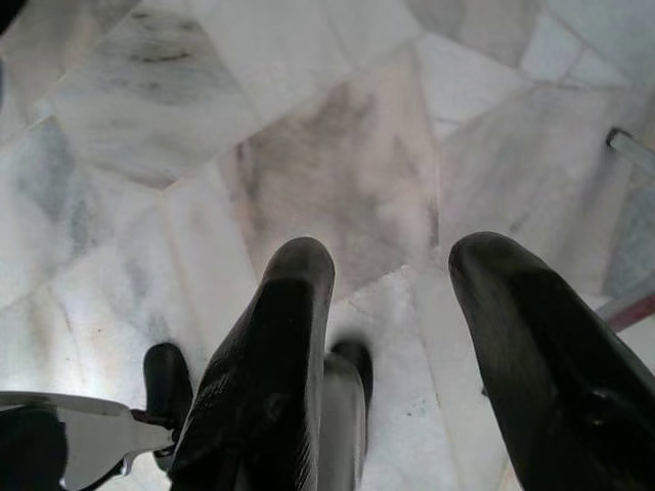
* **the spot at pixel [380, 202] camera distance:** 61.1 centimeters
* **line length the spot at pixel [436, 178] to the marble floor seen at [328, 174]:** 16.0 centimeters
* **camera range to the marble floor seen at [328, 174]:** 61.9 centimeters
* **the spot at pixel [380, 202] to the spot at pixel [353, 208] straight line:** 4.0 centimeters
